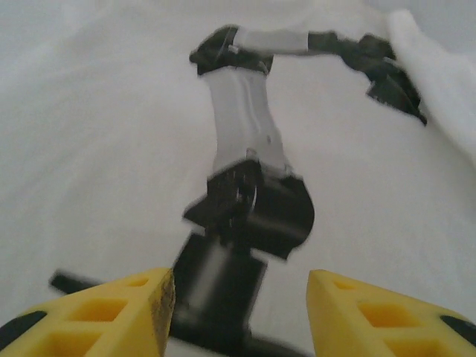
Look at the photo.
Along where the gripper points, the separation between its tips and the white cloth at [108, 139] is 8.1cm.
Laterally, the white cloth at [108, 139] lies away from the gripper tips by 7.2cm left.
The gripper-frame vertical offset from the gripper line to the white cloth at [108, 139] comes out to 2.0cm up.
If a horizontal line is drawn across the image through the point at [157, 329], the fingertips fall above it.
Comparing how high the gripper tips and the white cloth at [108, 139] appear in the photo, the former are lower.
